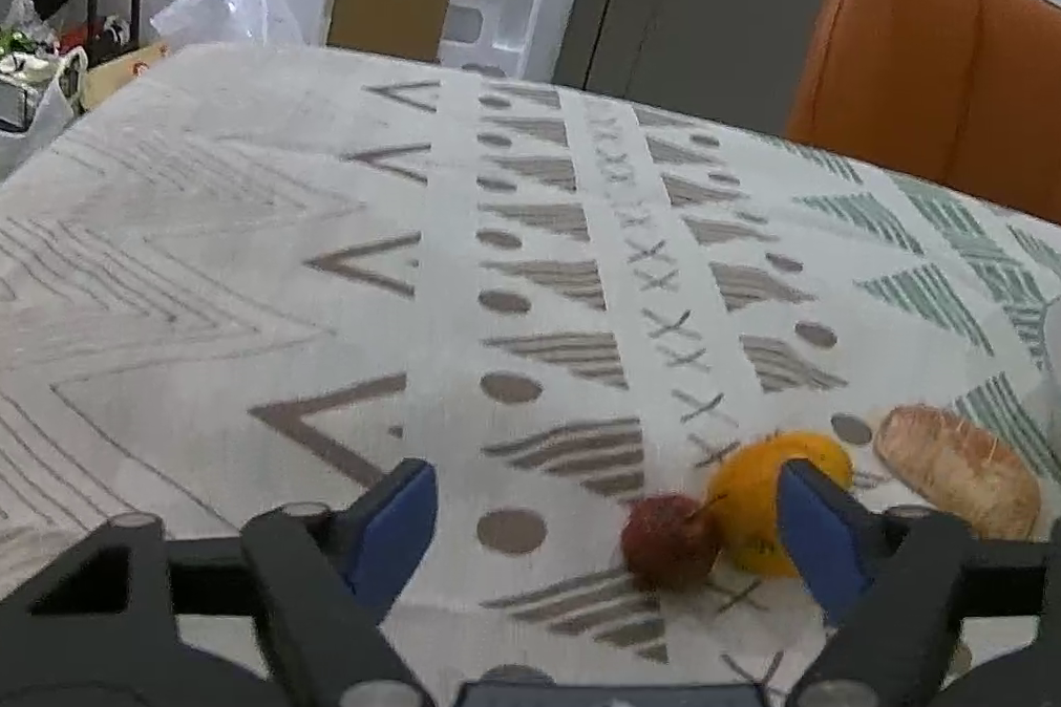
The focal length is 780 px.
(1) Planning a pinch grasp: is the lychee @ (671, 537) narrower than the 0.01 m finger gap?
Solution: no
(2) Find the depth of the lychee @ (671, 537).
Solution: 0.191 m
